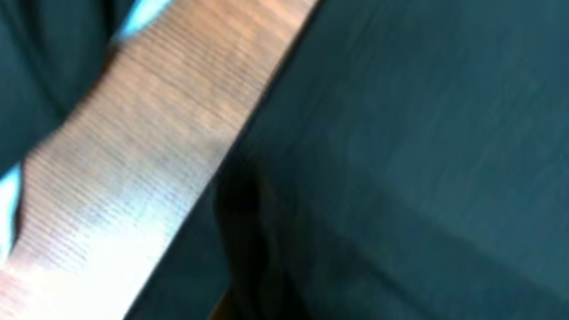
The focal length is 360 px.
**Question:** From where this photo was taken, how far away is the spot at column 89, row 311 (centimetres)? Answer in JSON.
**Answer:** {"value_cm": 15.7}

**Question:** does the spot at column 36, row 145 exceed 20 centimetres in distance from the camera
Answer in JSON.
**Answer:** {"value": false}

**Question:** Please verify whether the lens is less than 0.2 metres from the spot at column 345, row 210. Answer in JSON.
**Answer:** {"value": true}

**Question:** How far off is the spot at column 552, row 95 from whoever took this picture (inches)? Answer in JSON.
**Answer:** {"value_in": 5.5}

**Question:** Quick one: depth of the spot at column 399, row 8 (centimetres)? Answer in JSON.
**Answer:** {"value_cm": 13.0}

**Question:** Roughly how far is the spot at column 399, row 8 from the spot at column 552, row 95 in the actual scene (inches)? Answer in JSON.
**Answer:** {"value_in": 2.6}

